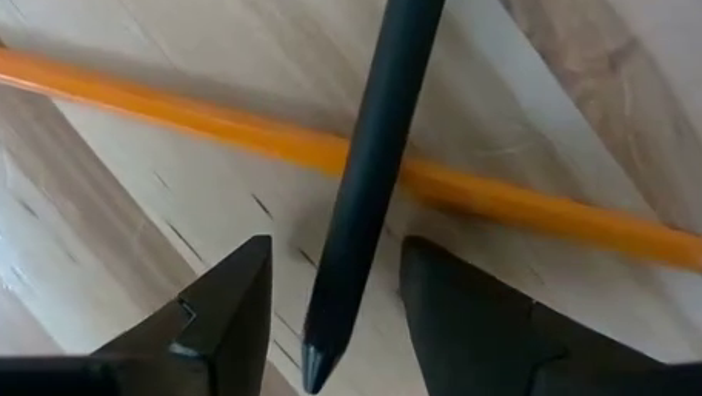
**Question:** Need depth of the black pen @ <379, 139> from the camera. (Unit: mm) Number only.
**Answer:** 92

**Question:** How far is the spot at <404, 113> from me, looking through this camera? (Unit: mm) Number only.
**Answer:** 92

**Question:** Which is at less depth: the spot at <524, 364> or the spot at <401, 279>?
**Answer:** spot at <524, 364>

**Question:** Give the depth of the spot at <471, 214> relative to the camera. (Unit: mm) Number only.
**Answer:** 105

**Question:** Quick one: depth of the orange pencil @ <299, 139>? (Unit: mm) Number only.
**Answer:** 102

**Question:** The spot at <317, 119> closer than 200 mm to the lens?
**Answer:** yes

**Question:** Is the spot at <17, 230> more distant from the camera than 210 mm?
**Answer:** no

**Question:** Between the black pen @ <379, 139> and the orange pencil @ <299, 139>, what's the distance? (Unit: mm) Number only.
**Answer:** 19

